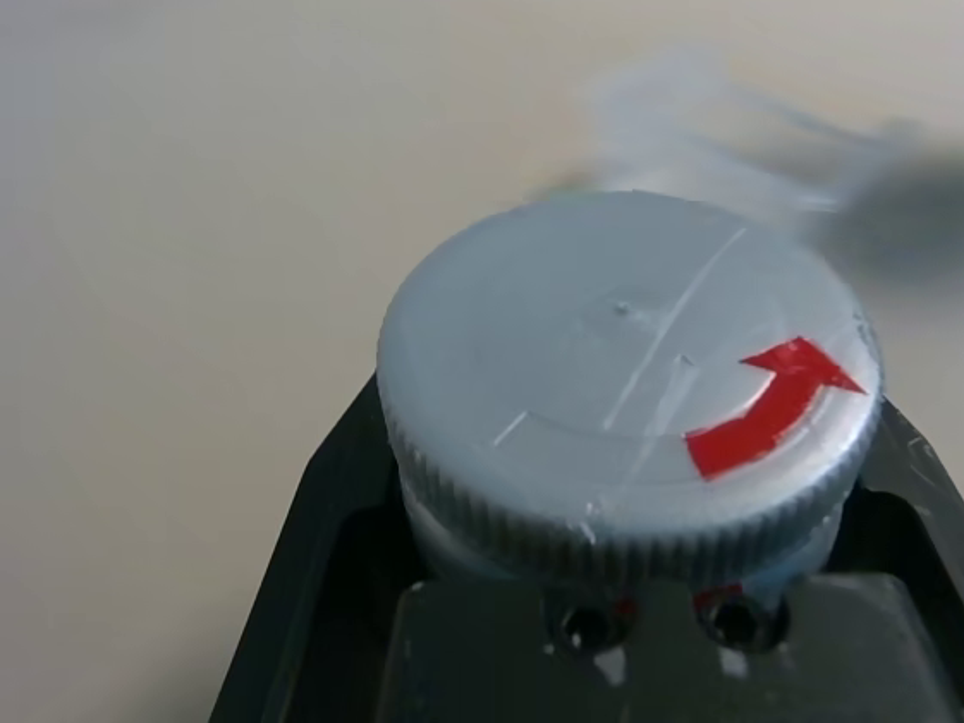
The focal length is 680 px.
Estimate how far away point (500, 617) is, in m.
0.062
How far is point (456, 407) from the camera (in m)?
0.072
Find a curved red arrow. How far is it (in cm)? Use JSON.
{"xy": [803, 370], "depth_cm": 7.4}
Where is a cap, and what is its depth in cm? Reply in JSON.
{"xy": [631, 383], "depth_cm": 7.3}
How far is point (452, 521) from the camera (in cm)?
7.2
